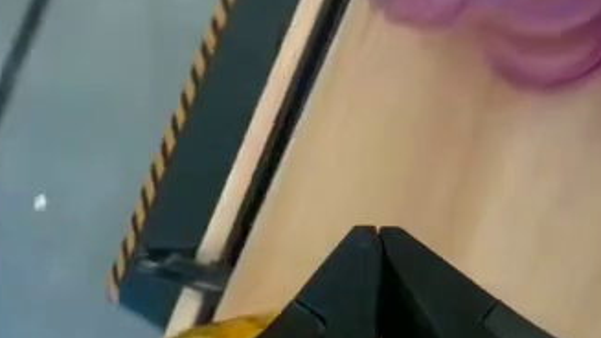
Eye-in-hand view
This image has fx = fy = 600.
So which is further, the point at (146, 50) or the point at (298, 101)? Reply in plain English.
I'd go with the point at (146, 50).

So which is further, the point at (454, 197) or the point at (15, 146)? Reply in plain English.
I'd go with the point at (15, 146).

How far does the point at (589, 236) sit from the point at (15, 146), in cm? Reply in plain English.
approx 165.9 cm

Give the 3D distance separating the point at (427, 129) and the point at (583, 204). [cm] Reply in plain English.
Close to 8.3 cm.

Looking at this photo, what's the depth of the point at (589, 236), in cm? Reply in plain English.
Depth: 26.7 cm.

